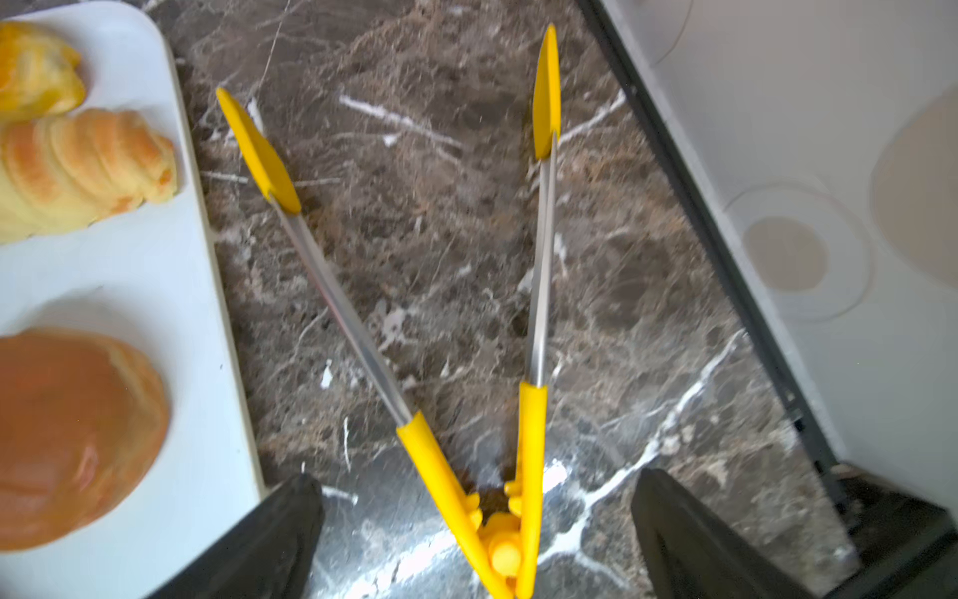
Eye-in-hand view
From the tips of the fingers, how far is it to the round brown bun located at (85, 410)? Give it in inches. 7.6
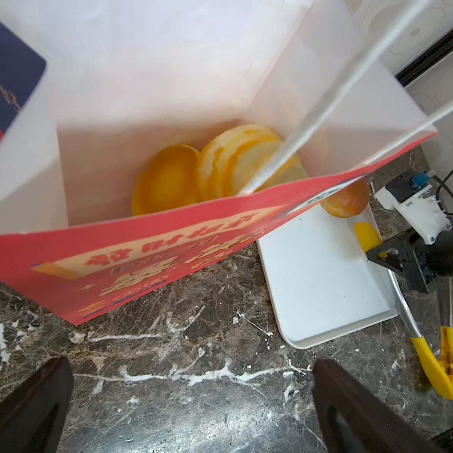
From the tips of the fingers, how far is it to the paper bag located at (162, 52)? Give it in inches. 6.0
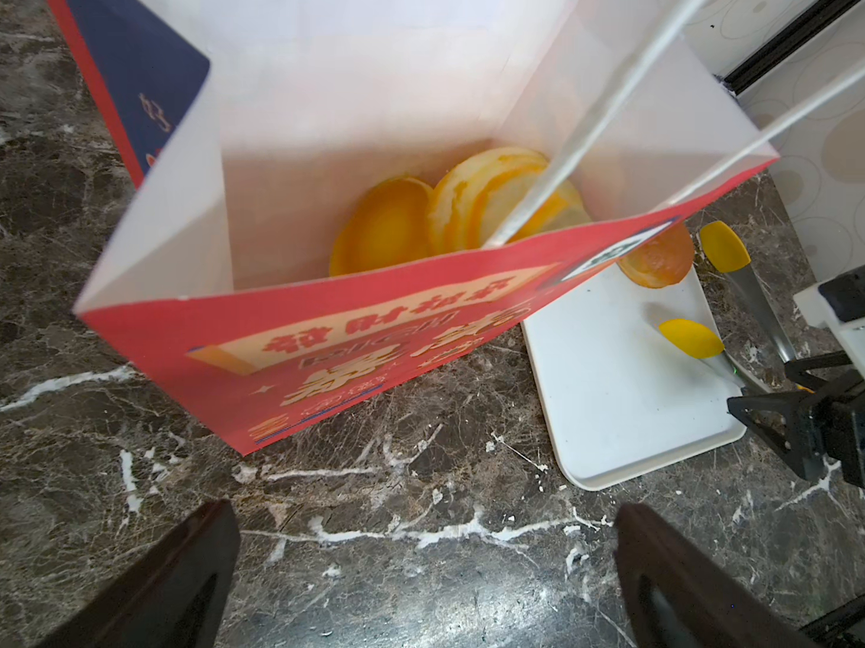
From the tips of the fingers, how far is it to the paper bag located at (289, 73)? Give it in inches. 5.9
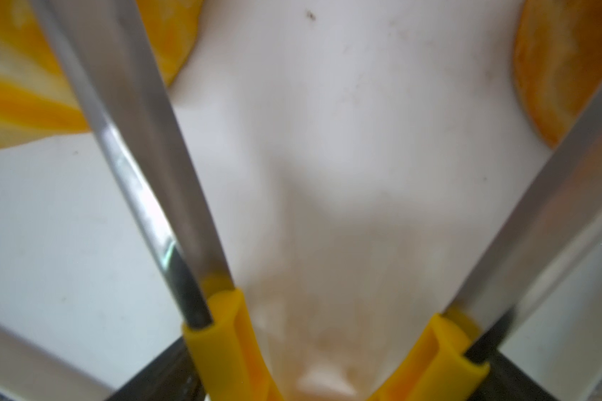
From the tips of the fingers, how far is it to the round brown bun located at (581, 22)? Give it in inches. 4.8
